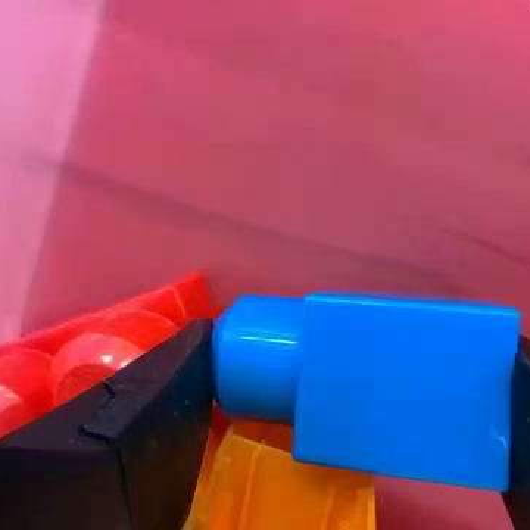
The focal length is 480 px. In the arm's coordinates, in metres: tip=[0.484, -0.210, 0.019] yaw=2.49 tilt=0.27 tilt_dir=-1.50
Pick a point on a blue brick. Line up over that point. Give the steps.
Blue brick: at (399, 386)
Going straight down, the gripper lands at: (348, 345)
Gap right in the picture: about 0.011 m
Gap up in the picture: about 0.001 m
Picture right, in the arm's axes = (cos(yaw), sin(yaw)) = (cos(2.49), sin(2.49)) = (-0.795, 0.606)
Picture up, in the arm's axes = (-sin(yaw), cos(yaw)) = (-0.606, -0.795)
Move = gap right * picture right + gap up * picture up = 0.011 * (-0.795, 0.606) + 0.001 * (-0.606, -0.795) = (-0.009, 0.006) m
Goal = tip + move = (0.484, -0.210) + (-0.009, 0.006) = (0.475, -0.204) m
Distance to move = sqrt((-0.009)^2 + 0.006^2) = 0.011 m
Lined up before moving (within 0.02 m)? 0.011 < 0.02, so yes
